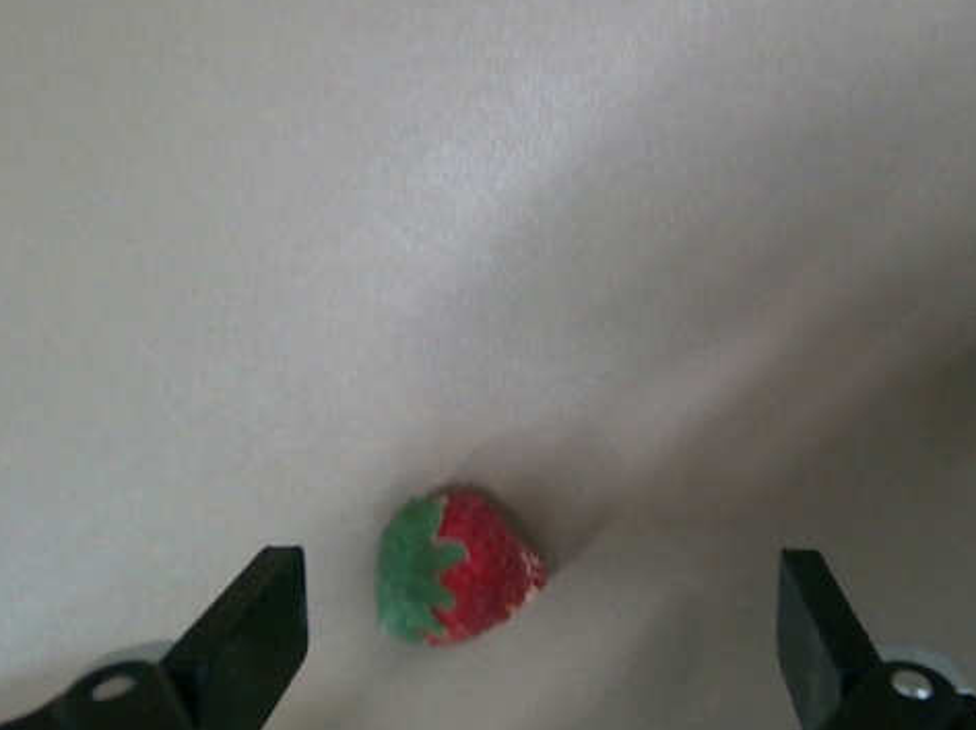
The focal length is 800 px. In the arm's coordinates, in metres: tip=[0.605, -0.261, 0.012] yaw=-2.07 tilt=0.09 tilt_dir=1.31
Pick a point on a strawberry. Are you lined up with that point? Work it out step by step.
Strawberry: pixel (457, 570)
Where the gripper would land: (557, 527)
Gap right in the image ≈ -0.020 m
Gap up in the image ≈ -0.004 m
Image right, in the arm's axes = (cos(yaw), sin(yaw)) = (cos(-2.07), sin(-2.07)) = (-0.479, -0.878)
Image up, in the arm's axes = (-sin(yaw), cos(yaw)) = (0.878, -0.479)
Move = gap right × image right + gap up × image up = -0.020 × (-0.479, -0.878) + (-0.004) × (0.878, -0.479) = (0.006, 0.019) m
New position = tip + move = (0.605, -0.261) + (0.006, 0.019) = (0.611, -0.242) m
Distance to move = √(0.006² + 0.019²) = 0.01992 m
Lined up (within 0.02 m)? 0.01992 < 0.02, so yes
